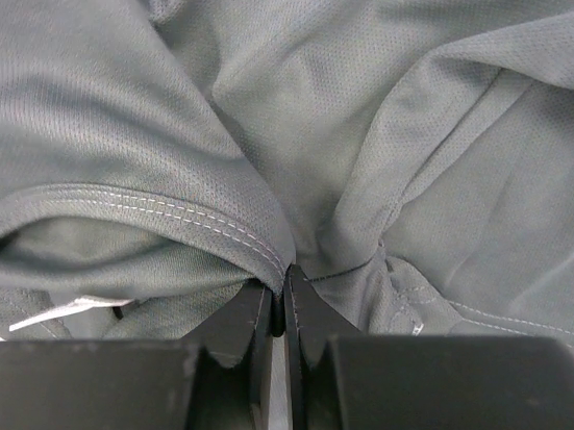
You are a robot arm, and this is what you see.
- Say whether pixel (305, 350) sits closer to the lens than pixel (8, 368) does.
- No
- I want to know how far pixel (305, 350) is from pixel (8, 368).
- 1.9 inches
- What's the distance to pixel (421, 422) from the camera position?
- 1.2 inches
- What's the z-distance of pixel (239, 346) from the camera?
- 3.0 inches
